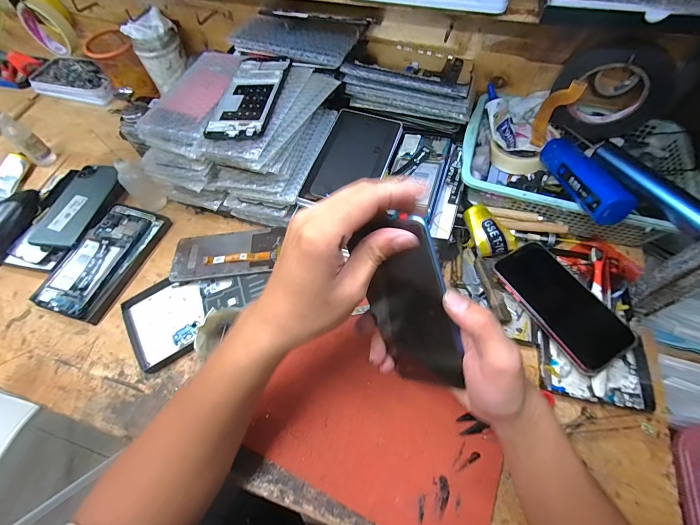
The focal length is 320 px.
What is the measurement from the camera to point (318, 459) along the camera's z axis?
1.051 ft

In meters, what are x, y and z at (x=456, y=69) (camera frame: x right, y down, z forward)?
(0.143, -0.258, 0.434)

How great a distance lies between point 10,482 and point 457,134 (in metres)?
1.42

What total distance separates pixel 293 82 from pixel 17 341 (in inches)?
18.43

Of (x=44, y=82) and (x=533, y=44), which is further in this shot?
(x=44, y=82)

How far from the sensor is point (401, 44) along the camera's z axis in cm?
46.4

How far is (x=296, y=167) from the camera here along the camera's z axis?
422 mm

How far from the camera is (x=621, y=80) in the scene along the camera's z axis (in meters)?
0.42

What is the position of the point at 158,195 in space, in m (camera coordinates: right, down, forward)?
(-0.295, -0.103, 0.498)

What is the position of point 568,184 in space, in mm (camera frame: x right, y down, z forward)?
(257, -92, 381)

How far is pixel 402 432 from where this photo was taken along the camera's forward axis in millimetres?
329

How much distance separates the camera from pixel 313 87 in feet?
1.36

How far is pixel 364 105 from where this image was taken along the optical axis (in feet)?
1.53

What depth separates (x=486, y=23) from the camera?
41.2 centimetres

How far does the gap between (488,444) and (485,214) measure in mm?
258

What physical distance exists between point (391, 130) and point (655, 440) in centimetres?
47.1

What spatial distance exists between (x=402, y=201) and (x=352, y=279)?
0.205ft

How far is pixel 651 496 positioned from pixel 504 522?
0.448 feet

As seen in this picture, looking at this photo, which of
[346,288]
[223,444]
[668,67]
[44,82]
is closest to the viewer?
[346,288]

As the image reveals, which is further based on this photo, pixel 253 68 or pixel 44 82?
pixel 44 82

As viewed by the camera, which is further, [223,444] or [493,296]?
[493,296]

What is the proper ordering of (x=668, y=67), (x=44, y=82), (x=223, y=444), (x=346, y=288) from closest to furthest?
(x=346, y=288)
(x=223, y=444)
(x=668, y=67)
(x=44, y=82)

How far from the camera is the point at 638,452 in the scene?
315 mm
